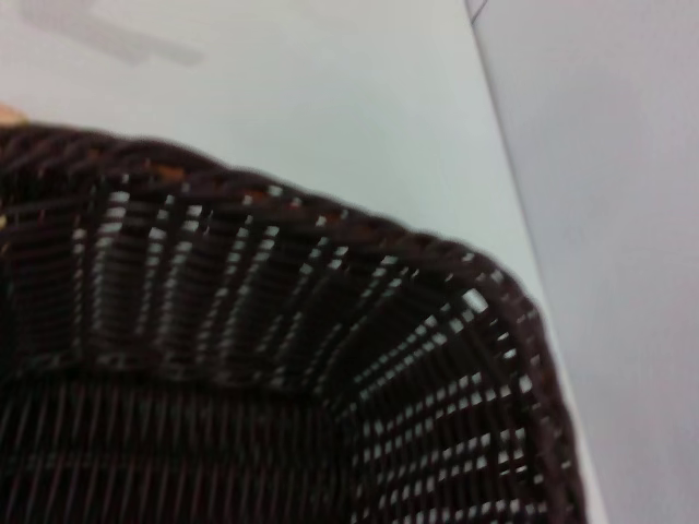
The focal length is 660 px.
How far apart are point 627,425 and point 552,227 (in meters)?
0.120

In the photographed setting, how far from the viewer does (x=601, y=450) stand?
340 millimetres

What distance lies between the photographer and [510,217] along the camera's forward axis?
0.414 m

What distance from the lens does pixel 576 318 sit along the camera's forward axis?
1.195 feet

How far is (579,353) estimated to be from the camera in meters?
0.360

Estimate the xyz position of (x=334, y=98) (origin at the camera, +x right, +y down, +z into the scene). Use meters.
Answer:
(-0.013, -0.100, 0.402)

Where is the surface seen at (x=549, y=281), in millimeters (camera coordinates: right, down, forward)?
(113, 10, 387)

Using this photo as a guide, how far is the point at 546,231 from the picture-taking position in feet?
1.291

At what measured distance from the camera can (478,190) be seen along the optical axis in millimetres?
416

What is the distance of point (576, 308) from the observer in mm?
365

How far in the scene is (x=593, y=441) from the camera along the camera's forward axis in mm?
345

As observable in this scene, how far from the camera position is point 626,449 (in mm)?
326

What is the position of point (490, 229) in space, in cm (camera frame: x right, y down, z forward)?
(8.2, -2.1, 40.3)
